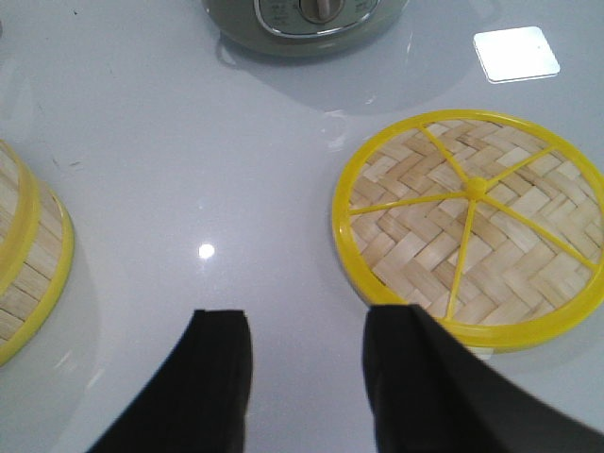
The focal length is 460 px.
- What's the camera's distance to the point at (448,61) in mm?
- approximately 497 mm
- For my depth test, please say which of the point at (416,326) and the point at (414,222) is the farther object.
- the point at (414,222)
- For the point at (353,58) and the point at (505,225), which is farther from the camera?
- the point at (353,58)
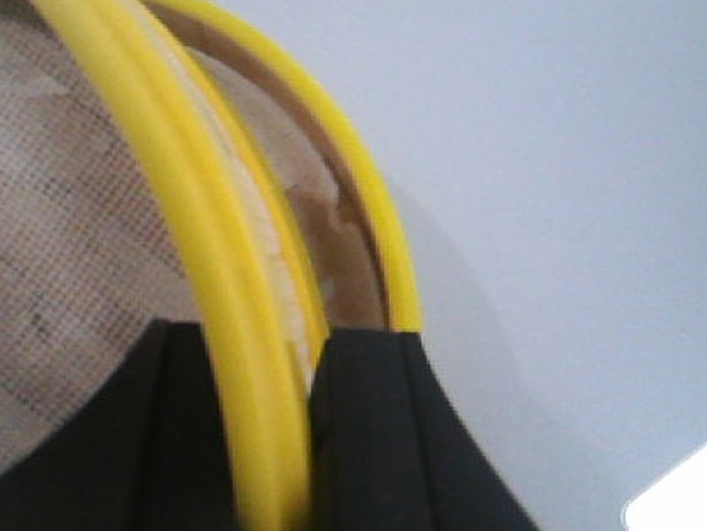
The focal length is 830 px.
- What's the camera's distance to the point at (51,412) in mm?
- approximately 138 mm
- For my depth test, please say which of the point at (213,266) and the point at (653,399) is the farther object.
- the point at (653,399)
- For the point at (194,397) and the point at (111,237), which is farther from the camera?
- the point at (111,237)
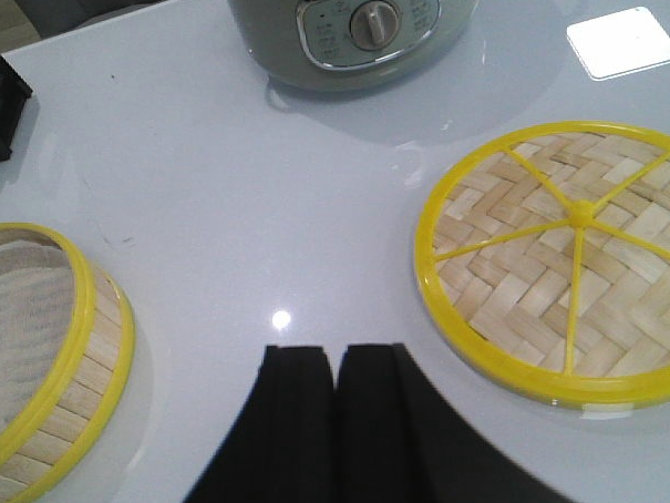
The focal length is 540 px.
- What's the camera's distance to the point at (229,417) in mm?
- approximately 385 mm
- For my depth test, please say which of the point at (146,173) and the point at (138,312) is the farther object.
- the point at (146,173)
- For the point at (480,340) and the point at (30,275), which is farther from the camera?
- the point at (30,275)
